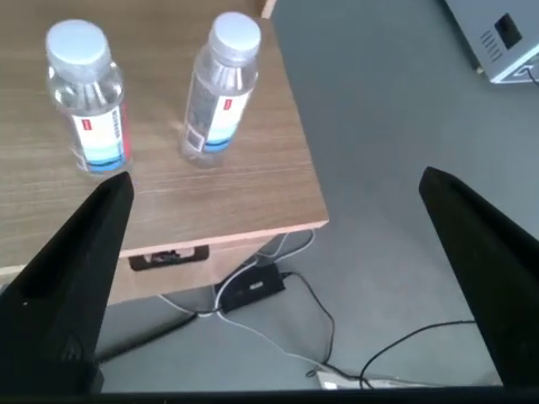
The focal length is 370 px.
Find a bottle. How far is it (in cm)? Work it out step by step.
Location: (85, 88)
Edges: (54, 102), (124, 90)
Size in pixels = √((124 - 54)² + (102 - 90)²) = 71 px
True size ≈ 5.1 cm
Distance = focal length · true size / size in pixels = 370 · 5.1 / 71 = 26.6 cm
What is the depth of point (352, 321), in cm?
125.1
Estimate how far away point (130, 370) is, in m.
1.042
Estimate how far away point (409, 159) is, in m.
1.524
